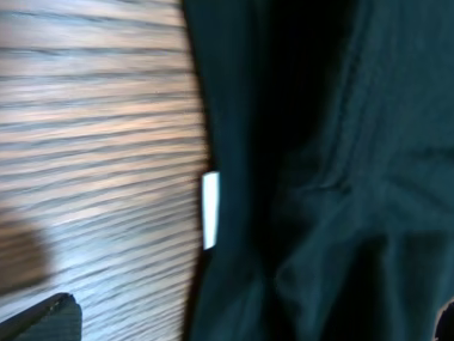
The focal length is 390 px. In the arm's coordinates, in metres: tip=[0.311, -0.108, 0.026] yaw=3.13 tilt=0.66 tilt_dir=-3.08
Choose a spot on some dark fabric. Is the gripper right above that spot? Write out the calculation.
Dark fabric: at (412, 91)
Spot straight below the gripper: (180, 240)
Gap right in the picture ≈ 0.092 m
Gap up in the picture ≈ 0.041 m
Picture right, in the arm's axes = (cos(yaw), sin(yaw)) = (cos(3.13), sin(3.13)) = (-1.000, 0.012)
Picture up, in the arm's axes = (-sin(yaw), cos(yaw)) = (-0.012, -1.000)
Move = gap right · picture right + gap up · picture up = 0.092 · (-1.000, 0.012) + 0.041 · (-0.012, -1.000) = (-0.092, -0.040) m
Target = tip + move = (0.311, -0.108) + (-0.092, -0.040) = (0.219, -0.148) m
Distance to move = √((-0.092)² + (-0.040)²) = 0.100 m
Lined up (within 0.02 m)? 0.100 ≥ 0.02, so no
